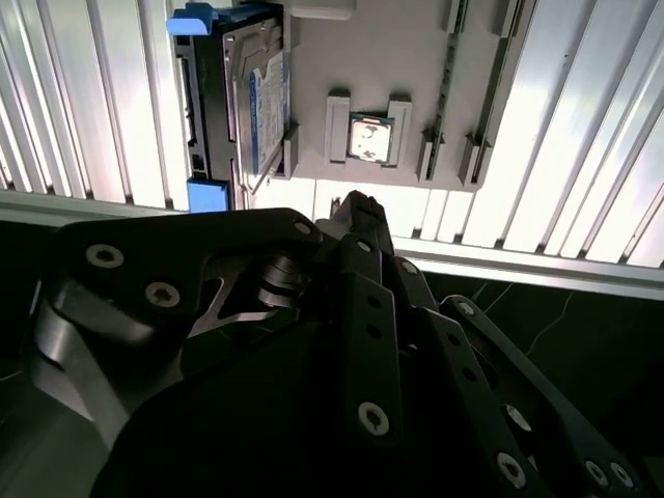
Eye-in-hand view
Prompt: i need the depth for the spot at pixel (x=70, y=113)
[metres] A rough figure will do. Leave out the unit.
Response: 0.35

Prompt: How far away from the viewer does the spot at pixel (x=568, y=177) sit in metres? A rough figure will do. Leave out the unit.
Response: 0.35

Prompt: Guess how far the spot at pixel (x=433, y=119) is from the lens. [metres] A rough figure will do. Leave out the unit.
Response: 0.32

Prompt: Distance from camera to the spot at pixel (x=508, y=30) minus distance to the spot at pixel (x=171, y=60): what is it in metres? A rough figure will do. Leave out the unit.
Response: -0.05

